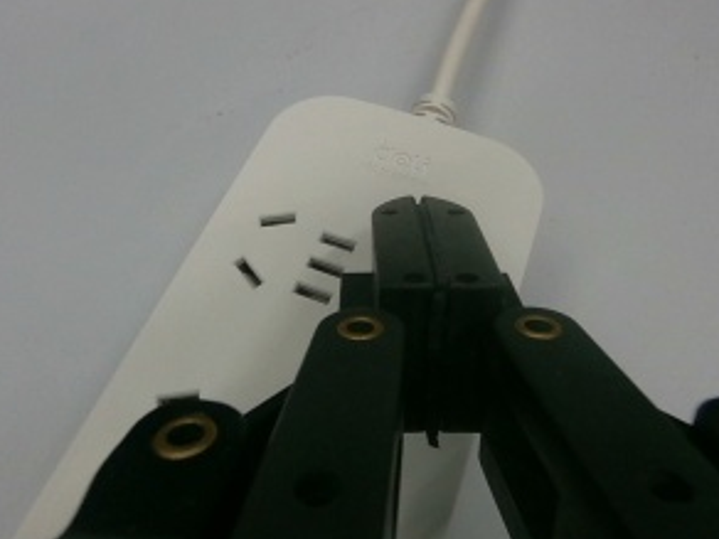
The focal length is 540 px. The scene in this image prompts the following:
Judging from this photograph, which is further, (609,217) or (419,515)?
(609,217)

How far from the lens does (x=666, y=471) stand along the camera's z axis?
50 millimetres

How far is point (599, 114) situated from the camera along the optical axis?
173mm

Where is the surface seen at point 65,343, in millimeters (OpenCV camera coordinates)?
(-76, 19, 141)

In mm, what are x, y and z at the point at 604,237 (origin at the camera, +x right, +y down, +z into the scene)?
(71, -9, 151)

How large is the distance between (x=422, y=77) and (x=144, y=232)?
10.3 centimetres

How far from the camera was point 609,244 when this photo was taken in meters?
0.150

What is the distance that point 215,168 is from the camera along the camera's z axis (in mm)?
167

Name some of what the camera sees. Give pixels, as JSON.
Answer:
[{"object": "strip", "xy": [353, 262]}]

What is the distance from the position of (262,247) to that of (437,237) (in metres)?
0.042

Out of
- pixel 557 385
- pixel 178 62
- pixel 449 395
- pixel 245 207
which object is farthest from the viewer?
pixel 178 62

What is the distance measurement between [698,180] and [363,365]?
143 millimetres

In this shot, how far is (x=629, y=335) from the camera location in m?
0.137

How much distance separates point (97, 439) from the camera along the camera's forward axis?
0.101m

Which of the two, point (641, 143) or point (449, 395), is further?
point (641, 143)

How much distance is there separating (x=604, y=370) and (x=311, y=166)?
0.276ft

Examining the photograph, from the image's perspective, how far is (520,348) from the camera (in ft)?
0.230

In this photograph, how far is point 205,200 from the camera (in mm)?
161
